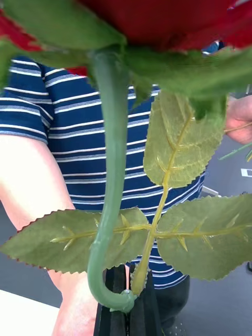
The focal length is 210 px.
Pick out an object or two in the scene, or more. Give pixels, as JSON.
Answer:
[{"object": "person", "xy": [63, 136]}, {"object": "red flower", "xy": [158, 22]}]

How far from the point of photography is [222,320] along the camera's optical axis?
101.7 cm

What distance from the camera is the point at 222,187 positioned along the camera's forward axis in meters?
1.861

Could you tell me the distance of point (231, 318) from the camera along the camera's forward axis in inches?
40.18

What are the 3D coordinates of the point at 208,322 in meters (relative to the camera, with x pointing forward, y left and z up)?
(1.014, -0.424, -0.766)

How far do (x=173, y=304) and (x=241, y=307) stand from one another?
61.2 cm

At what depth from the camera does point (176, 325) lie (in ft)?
3.314

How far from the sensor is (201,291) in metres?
1.145

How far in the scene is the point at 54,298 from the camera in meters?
1.168

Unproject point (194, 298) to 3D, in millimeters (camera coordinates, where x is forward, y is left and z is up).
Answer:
(1120, -388, -709)

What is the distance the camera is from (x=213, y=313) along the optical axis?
1.047 metres

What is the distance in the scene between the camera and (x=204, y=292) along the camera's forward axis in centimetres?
114.1
